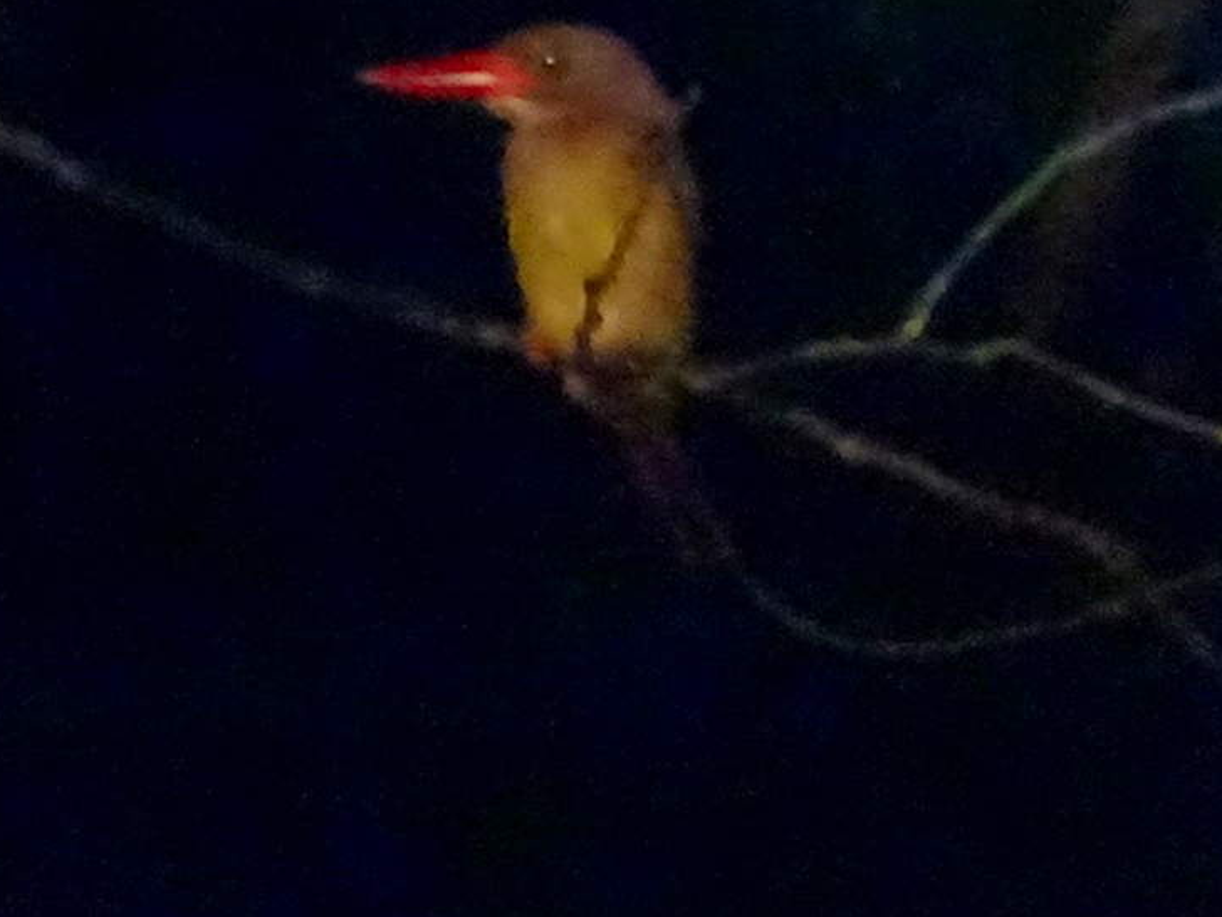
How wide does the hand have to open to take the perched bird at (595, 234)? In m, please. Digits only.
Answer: 0.068
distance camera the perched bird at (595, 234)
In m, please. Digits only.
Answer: 1.026
